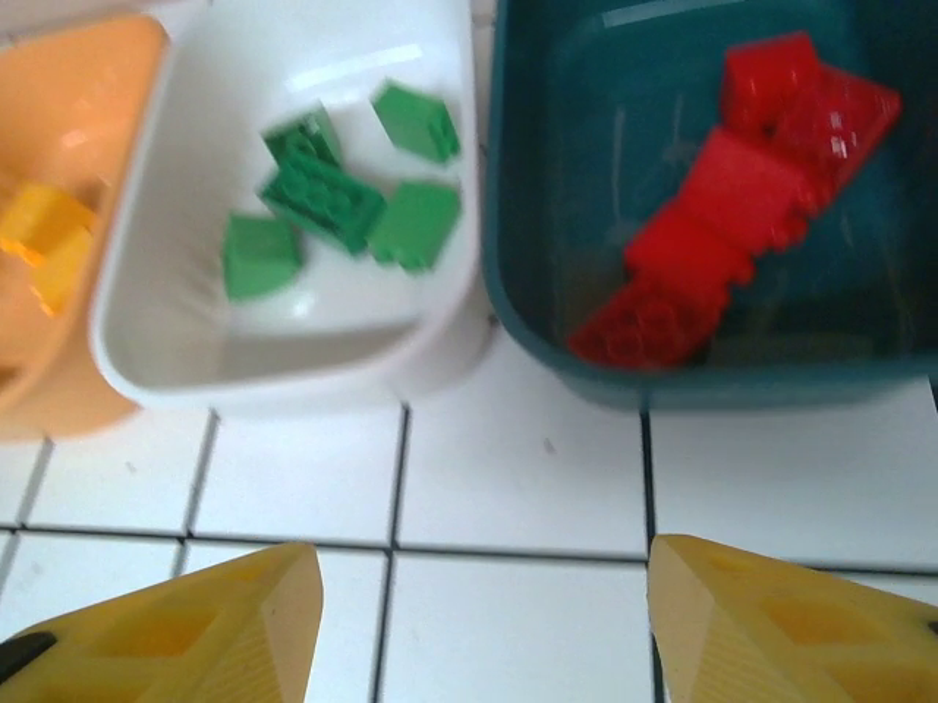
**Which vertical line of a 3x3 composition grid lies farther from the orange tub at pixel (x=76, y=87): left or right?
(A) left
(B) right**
(B)

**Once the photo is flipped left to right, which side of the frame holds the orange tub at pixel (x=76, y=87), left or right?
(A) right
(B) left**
(A)

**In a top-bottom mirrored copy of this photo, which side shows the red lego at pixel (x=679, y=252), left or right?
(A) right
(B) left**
(A)

